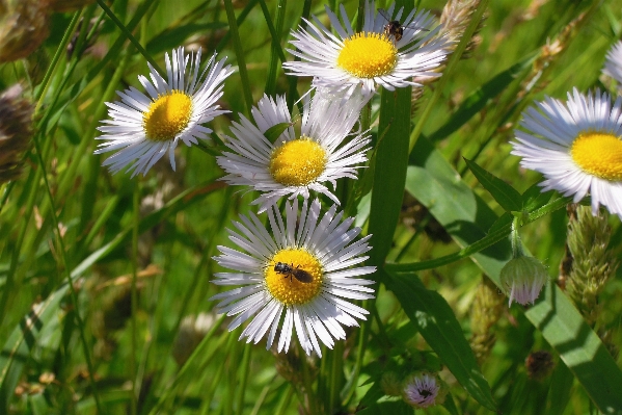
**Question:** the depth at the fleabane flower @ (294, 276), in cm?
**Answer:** 13.3 centimetres or so.

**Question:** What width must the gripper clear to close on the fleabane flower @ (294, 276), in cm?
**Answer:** About 2.3 centimetres across.

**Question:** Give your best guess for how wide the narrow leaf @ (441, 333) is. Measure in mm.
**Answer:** Maybe 5 millimetres.

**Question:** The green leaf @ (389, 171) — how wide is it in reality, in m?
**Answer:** Something like 0.004 metres.

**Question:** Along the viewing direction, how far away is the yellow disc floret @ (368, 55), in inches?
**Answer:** That's 5.4 inches.

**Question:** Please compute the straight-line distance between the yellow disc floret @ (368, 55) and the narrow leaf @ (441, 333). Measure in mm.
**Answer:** My estimate is 42 millimetres.

